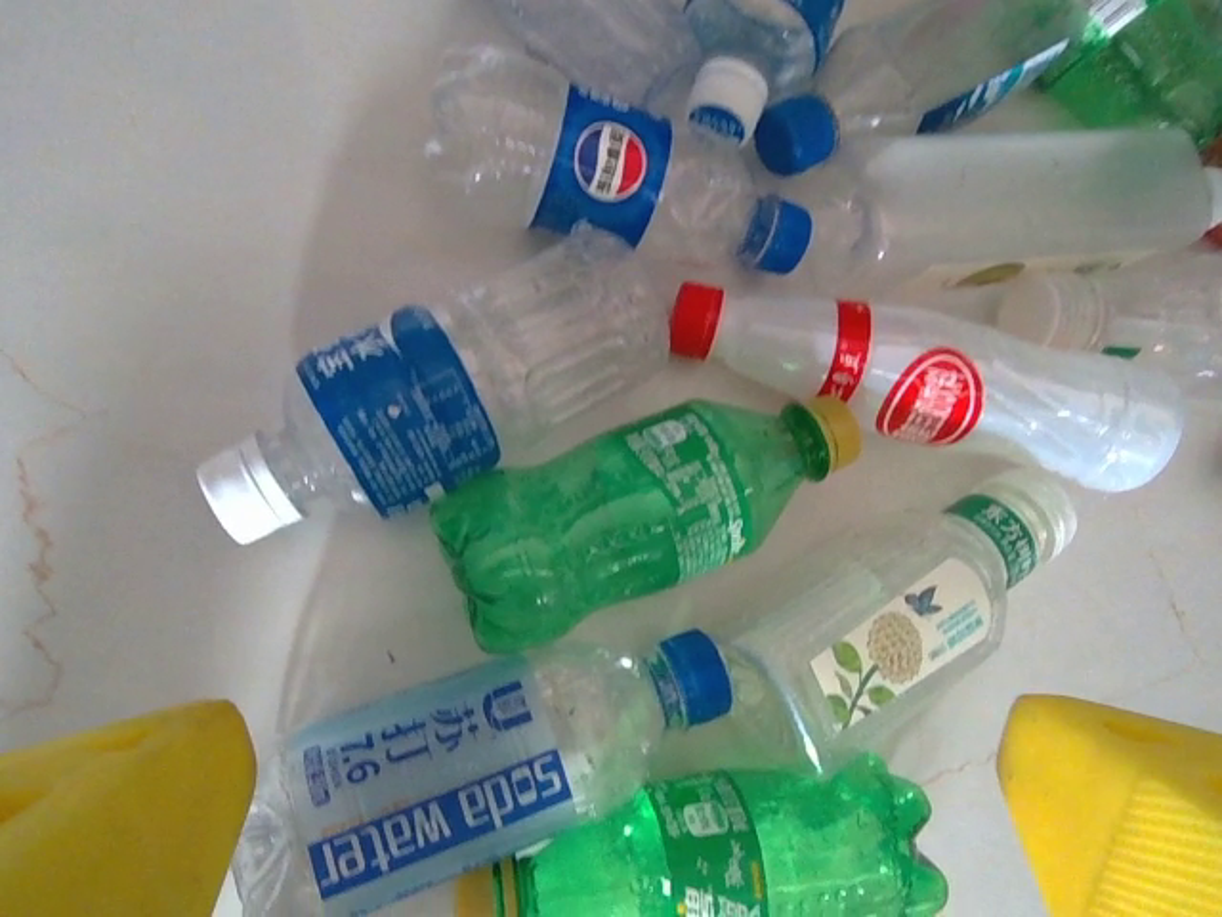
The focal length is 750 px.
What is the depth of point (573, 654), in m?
0.25
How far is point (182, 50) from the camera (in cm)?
29.8
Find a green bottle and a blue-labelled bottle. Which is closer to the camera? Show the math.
Green bottle: at (673, 495), depth ≈ 24.5 cm
Blue-labelled bottle: at (409, 791), depth ≈ 21.6 cm
Compare the depths: 21.6 < 24.5
Answer: blue-labelled bottle
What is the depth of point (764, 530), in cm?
26.6
